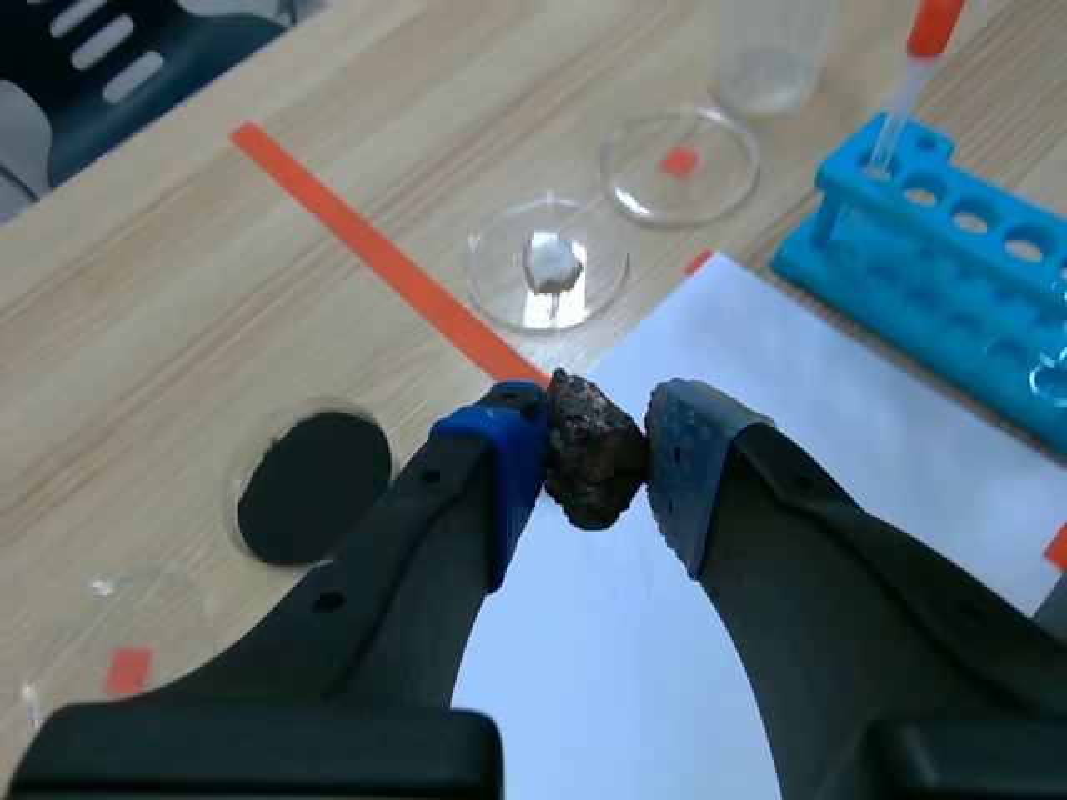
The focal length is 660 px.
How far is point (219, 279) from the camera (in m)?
0.397
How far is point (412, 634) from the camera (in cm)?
8.4
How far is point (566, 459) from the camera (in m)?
0.135
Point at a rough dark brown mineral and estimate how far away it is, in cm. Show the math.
Position in the image: (591, 474)
Edge pixels: (595, 529), (599, 389)
Size in the image = sqrt((599 - 595)**2 + (529 - 389)**2) = 140 px
Actual size ~ 2.9 cm
Distance from the camera = focal length * actual size / size in the image = 660 * 2.9 / 140 = 13.7 cm
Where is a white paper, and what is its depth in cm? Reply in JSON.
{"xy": [884, 437], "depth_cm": 29.7}
